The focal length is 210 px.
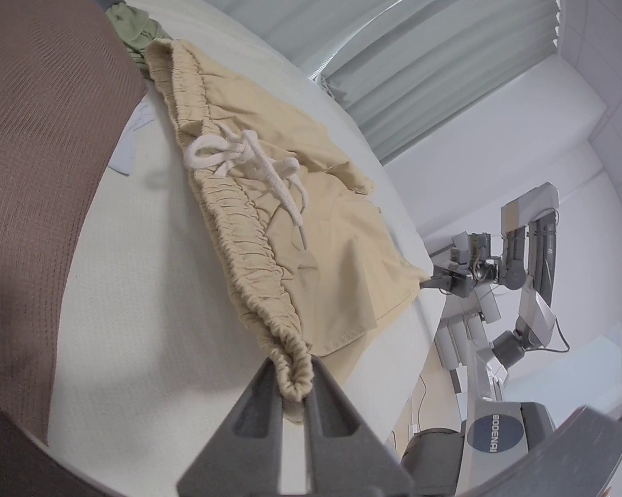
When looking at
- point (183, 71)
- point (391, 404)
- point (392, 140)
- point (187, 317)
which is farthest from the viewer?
point (392, 140)

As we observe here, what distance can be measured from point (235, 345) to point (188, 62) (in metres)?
0.26

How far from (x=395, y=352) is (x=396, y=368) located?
26 millimetres

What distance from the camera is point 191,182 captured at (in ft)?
0.40

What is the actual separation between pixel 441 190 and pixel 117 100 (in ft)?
7.83

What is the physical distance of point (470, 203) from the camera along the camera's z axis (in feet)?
6.19

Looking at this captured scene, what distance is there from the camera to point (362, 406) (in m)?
0.18

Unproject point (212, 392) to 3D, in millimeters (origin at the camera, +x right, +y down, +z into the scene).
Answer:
(-52, 78, 93)

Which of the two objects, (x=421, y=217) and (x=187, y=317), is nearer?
(x=187, y=317)

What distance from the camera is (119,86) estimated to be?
0.299 feet

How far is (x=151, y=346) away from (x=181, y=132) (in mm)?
153

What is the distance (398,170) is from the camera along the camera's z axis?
6.876 feet

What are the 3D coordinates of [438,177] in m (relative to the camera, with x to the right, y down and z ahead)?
(1.294, -0.706, 1.909)

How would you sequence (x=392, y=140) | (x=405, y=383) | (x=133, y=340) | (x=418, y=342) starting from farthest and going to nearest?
(x=392, y=140), (x=418, y=342), (x=405, y=383), (x=133, y=340)

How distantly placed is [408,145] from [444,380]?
2.54 m

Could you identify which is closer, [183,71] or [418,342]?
[183,71]

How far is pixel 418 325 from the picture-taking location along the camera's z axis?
0.44m

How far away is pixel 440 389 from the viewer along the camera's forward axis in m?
1.68

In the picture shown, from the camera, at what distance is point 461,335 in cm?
196.6

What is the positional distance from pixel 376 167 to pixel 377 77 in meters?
0.84

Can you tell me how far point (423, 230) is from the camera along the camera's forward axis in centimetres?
219.4

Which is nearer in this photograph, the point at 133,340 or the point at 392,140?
the point at 133,340

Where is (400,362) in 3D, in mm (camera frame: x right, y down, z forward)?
(139, 172, 289)
